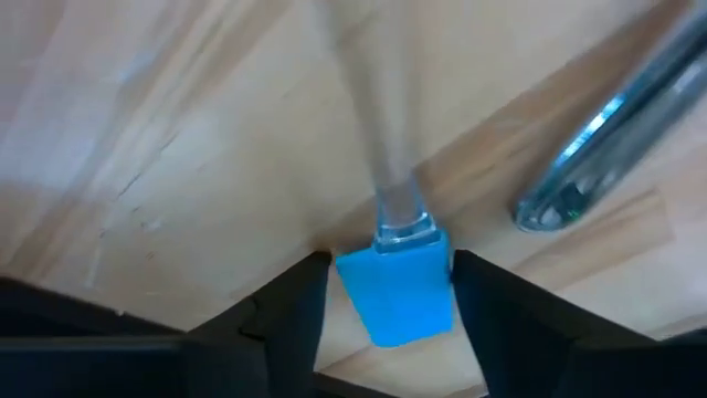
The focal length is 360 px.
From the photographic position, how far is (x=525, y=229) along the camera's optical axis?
0.10m

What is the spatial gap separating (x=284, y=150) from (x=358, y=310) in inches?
2.30

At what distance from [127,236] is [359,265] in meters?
0.07

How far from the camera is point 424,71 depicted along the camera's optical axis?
2.92 inches

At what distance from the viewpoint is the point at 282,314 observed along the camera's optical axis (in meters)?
0.07

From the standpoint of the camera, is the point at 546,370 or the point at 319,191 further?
the point at 319,191

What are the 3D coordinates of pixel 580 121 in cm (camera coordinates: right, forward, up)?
(5.2, 8.2, 1.9)

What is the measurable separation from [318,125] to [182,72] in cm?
3.0

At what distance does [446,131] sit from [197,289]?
0.304ft

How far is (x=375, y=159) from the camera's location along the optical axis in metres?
0.09

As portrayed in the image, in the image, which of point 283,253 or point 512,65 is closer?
point 512,65

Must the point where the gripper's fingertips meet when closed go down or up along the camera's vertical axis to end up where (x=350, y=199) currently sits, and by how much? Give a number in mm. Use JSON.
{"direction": "up", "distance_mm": 20}

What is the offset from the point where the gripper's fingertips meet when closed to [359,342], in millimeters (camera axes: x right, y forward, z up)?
(-9, 29, -35)

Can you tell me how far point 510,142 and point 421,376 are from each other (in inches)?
4.61

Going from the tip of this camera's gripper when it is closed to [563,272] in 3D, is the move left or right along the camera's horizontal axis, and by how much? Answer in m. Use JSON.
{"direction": "right", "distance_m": 0.058}

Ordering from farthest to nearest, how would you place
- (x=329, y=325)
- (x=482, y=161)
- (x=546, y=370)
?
(x=329, y=325) > (x=482, y=161) > (x=546, y=370)

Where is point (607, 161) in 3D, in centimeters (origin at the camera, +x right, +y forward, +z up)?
(6.1, 8.7, 1.0)

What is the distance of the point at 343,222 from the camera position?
99mm

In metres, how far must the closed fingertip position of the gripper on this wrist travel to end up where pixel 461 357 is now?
0.07

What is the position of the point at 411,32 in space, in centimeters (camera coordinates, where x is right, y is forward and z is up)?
(1.1, 6.9, 3.3)

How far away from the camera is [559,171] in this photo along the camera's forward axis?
90mm

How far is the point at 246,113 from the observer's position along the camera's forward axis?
0.08 m

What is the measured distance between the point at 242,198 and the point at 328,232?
2.5cm

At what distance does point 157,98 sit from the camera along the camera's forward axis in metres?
0.08

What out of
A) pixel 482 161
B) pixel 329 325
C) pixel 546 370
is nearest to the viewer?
pixel 546 370

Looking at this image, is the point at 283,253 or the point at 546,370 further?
the point at 283,253

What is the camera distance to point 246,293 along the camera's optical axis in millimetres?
119
